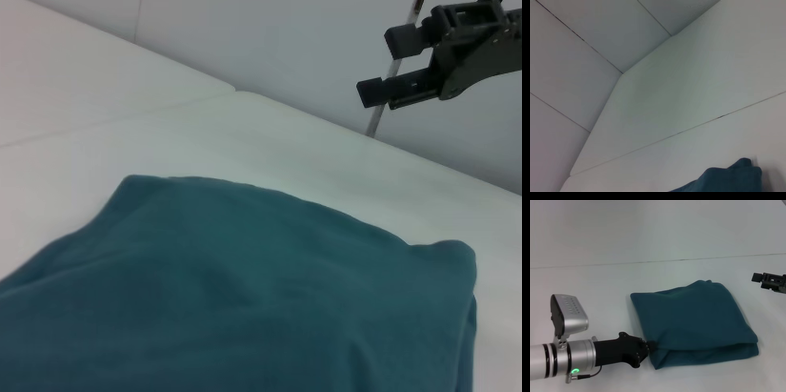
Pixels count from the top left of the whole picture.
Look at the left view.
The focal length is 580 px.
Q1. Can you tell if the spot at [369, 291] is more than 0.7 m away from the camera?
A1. No.

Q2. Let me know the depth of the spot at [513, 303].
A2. ~0.434 m.

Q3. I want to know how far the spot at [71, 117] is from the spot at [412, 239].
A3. ~0.323 m.

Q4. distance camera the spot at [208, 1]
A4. ~0.802 m.

